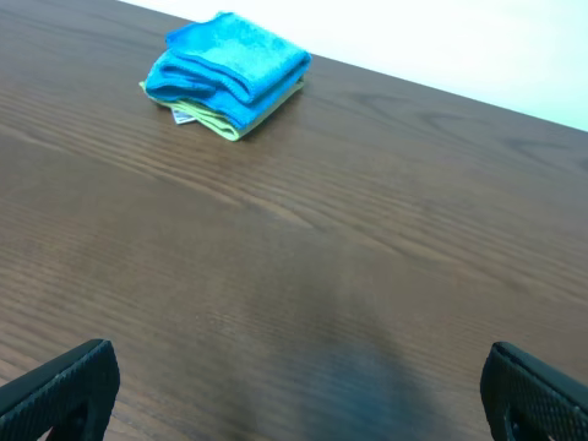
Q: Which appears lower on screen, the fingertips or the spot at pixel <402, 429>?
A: The spot at pixel <402, 429>.
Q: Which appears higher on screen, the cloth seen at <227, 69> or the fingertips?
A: The cloth seen at <227, 69>.
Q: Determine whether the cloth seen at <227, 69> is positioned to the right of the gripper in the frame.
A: No.
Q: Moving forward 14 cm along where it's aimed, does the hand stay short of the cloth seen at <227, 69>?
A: Yes.
